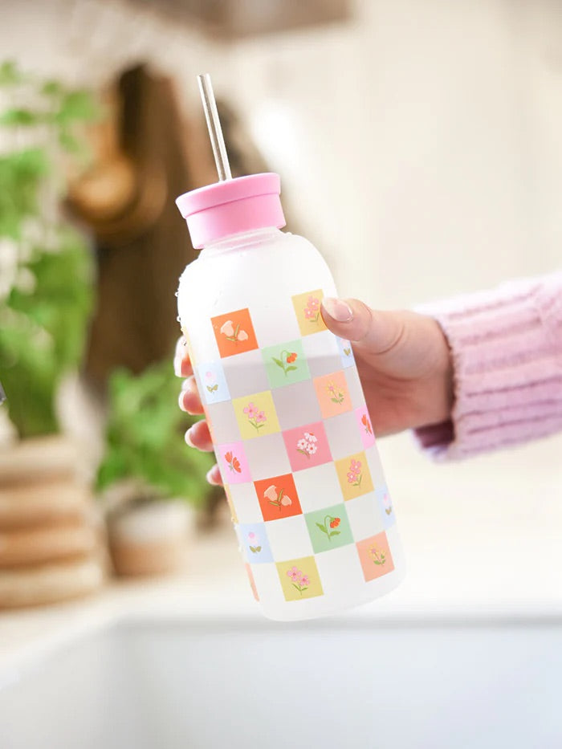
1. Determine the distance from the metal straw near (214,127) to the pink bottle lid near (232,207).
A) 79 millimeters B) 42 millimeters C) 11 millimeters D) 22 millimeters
B
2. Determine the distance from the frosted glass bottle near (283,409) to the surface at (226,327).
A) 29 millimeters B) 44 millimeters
B
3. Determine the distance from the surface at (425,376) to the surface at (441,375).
12 millimeters
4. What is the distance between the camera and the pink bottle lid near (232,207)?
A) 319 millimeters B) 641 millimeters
B
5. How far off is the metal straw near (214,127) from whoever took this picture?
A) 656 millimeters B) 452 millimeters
A
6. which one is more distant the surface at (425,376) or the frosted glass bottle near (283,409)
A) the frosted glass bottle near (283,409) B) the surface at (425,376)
B
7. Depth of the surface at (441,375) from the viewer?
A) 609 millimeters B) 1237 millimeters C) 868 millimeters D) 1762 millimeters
C
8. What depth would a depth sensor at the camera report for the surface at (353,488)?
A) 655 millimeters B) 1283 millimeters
A
